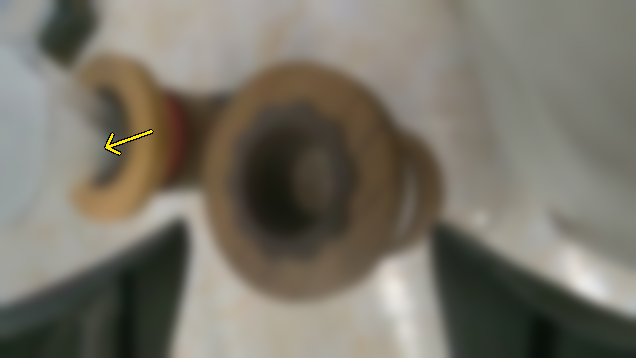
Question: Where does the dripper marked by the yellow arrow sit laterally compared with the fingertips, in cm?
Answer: 11.3 to the left

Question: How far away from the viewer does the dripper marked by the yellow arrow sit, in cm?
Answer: 26.9

